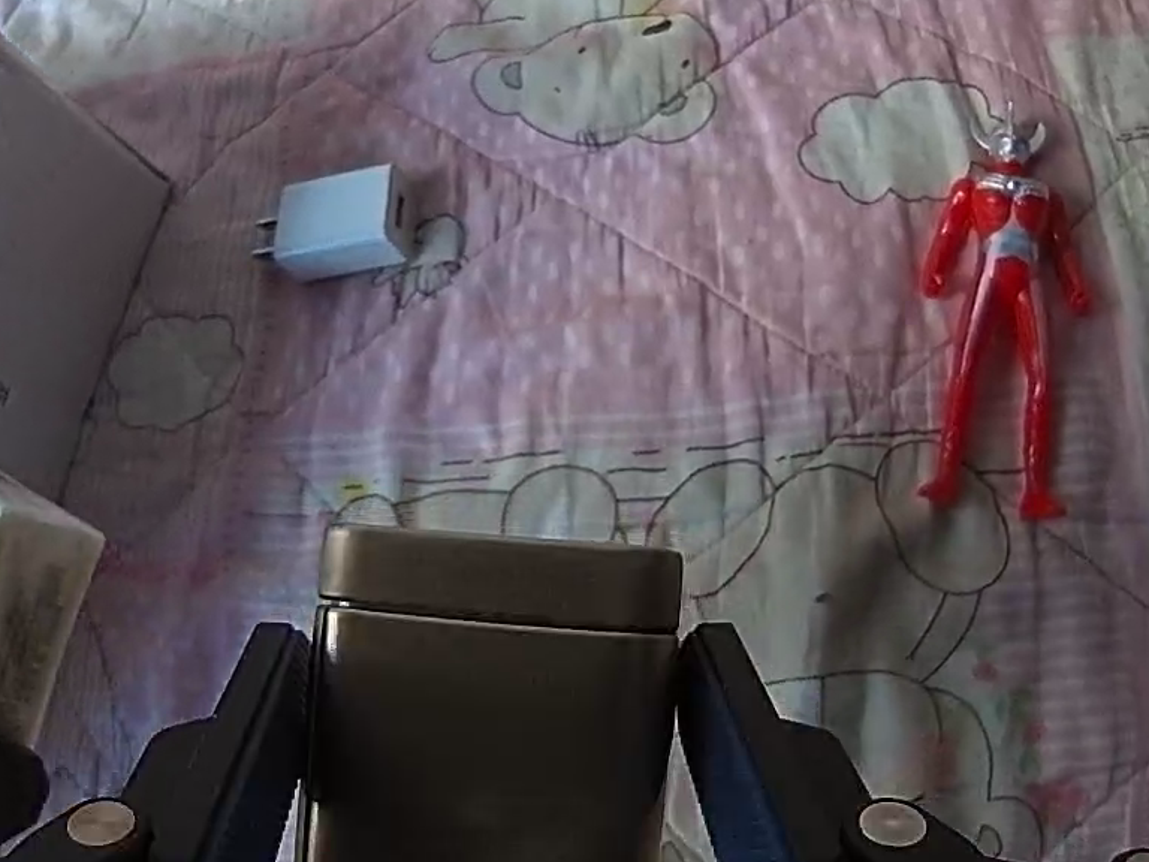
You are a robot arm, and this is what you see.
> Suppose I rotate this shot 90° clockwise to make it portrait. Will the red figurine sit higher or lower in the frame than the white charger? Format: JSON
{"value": "lower"}
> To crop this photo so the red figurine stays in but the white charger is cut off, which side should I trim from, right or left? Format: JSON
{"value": "left"}
